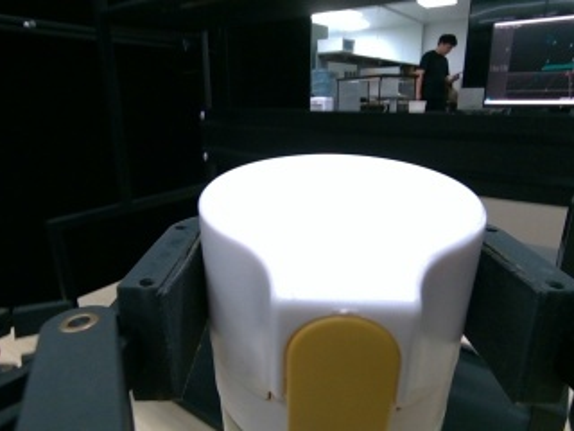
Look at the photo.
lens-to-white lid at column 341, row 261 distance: 6 cm.
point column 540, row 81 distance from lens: 152 cm.
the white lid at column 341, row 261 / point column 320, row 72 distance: 514 cm.
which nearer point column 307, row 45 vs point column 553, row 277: Point column 553, row 277.
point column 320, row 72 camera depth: 487 cm.
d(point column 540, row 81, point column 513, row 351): 183 cm.
